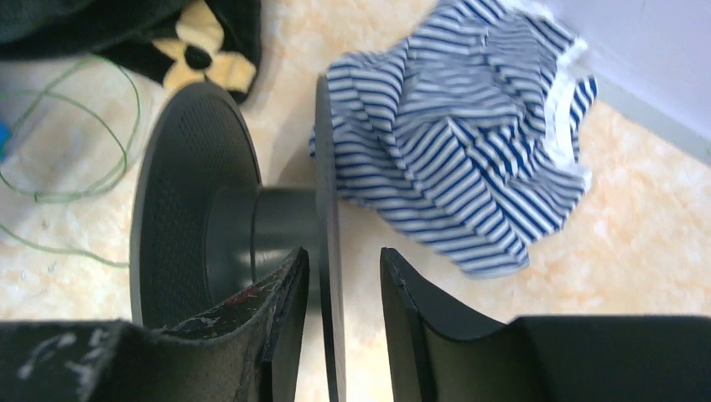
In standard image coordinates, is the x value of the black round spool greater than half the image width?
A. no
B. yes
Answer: A
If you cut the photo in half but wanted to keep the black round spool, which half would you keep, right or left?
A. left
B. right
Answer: A
